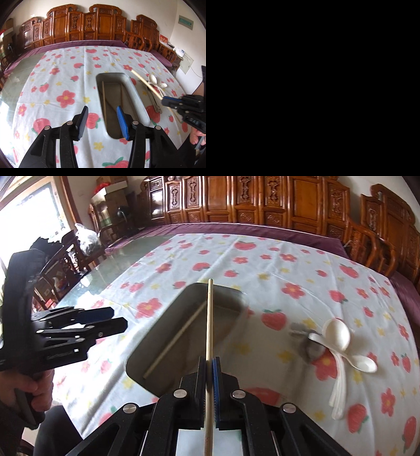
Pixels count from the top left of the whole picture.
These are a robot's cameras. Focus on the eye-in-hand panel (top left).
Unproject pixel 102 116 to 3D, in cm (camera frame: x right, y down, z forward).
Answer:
(-0.1, 6.6, 17.3)

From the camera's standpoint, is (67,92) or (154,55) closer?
(67,92)

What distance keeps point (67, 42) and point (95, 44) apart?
1.456ft

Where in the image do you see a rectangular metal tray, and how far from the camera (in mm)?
(136, 93), 230 mm

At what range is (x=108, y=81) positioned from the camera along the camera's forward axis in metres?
0.302

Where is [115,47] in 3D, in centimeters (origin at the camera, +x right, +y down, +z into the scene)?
(10.5, -33.4, 60.0)

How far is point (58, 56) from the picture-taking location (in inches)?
17.05

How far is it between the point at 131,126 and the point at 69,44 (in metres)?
1.111

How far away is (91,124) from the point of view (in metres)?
0.205

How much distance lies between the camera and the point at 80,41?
95.4 cm

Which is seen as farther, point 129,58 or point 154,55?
point 154,55

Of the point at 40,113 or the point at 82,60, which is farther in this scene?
the point at 82,60

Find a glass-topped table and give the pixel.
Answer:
(15, 82)

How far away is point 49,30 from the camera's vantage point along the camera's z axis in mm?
789

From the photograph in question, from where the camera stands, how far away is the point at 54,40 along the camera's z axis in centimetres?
92.0

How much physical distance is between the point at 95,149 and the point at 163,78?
0.541 m

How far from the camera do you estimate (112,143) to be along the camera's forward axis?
175 mm

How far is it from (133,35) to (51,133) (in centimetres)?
114.6

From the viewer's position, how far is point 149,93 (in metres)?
0.305
